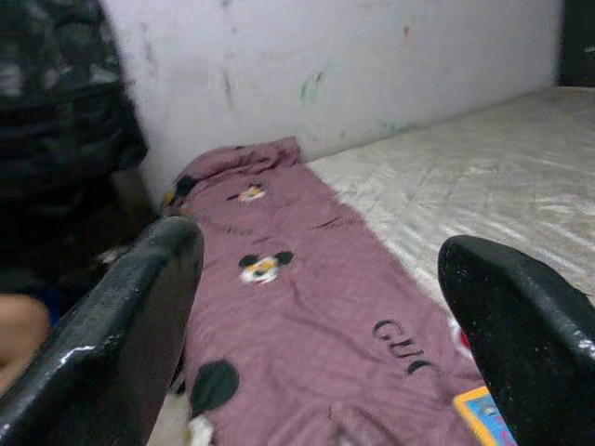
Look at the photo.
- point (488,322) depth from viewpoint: 81 mm
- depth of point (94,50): 1185 mm
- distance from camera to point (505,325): 74 mm
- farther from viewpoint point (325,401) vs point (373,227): Point (373,227)
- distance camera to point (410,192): 1059 mm
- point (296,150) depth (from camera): 1397 mm
